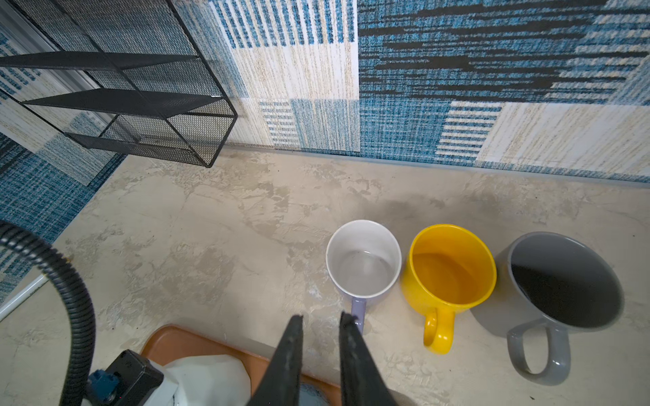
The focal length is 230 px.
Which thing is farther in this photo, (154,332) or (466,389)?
(154,332)

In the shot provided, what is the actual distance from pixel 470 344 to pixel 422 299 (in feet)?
0.330

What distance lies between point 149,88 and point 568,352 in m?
0.730

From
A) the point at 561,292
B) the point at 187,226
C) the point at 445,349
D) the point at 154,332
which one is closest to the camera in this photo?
the point at 445,349

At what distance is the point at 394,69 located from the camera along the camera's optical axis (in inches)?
13.21

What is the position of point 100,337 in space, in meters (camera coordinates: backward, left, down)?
(-0.356, 0.344, 0.200)

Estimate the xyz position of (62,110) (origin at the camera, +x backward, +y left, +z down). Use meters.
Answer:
(-0.516, 0.586, -0.189)

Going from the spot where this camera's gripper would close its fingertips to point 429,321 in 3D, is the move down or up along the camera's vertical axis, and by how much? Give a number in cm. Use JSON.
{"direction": "down", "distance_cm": 8.5}

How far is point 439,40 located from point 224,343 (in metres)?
0.471

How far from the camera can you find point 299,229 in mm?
394

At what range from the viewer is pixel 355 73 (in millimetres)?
355

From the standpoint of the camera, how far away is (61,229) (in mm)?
539

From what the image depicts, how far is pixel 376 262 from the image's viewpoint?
0.337 meters

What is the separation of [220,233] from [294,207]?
0.141m

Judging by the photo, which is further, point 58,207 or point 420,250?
point 58,207

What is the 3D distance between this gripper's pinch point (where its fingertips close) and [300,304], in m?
0.256

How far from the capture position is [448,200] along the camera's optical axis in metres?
0.378

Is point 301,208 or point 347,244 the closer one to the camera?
point 347,244

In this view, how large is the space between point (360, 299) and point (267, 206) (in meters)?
0.250

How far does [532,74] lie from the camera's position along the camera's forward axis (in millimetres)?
295

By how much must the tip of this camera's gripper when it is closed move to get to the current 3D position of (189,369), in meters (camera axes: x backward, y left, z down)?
(-0.125, 0.125, 0.102)

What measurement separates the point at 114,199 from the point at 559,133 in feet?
2.753

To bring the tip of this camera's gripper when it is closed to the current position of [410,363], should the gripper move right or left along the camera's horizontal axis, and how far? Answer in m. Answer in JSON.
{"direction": "right", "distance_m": 0.110}

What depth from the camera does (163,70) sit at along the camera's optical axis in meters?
0.444

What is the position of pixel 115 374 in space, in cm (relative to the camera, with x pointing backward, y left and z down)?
(-16.9, 15.3, 12.1)

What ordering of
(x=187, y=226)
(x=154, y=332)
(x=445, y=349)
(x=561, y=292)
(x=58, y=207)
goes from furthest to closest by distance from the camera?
(x=58, y=207) → (x=187, y=226) → (x=154, y=332) → (x=561, y=292) → (x=445, y=349)

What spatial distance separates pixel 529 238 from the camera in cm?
22.3
